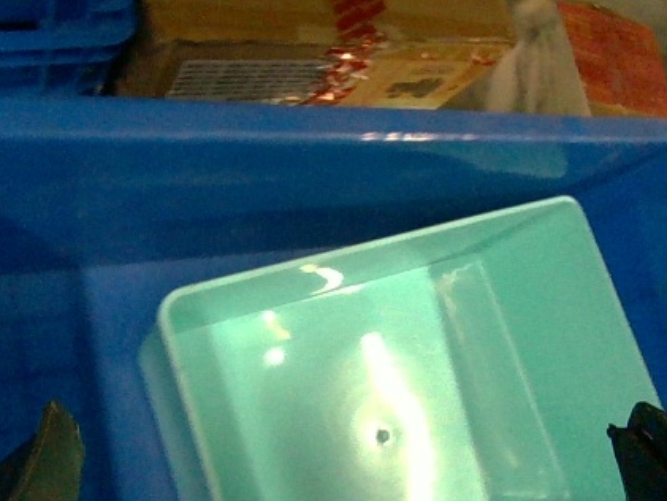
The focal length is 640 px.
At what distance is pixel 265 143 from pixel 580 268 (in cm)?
28.7

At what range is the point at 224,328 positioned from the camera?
426 millimetres

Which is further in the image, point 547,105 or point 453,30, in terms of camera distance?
point 547,105

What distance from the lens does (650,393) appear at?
45.8cm

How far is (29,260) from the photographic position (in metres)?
0.359

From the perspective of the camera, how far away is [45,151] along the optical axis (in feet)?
0.840

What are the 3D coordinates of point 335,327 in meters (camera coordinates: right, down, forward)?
(0.001, 0.057, 0.469)

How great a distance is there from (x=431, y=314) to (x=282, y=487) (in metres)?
0.182

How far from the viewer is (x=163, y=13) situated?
467mm

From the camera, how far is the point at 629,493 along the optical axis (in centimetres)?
10.0

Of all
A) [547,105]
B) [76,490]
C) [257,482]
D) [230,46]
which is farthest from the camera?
[547,105]

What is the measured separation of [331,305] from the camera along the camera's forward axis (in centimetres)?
47.2

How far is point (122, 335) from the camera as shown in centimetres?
39.4

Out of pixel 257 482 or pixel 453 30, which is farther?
pixel 453 30

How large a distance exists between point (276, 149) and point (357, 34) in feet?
0.959

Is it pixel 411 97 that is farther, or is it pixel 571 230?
pixel 411 97

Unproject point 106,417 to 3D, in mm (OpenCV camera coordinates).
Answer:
(-137, 101, 376)

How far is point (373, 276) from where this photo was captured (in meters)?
0.477

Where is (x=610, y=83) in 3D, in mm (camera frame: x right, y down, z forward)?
(476, -287, 1155)

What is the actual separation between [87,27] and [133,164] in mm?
217

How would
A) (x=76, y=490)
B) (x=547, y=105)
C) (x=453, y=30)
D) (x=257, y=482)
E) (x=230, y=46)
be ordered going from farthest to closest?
(x=547, y=105) → (x=453, y=30) → (x=230, y=46) → (x=257, y=482) → (x=76, y=490)

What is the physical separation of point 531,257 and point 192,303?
0.938ft

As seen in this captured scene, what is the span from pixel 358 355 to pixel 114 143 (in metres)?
0.264
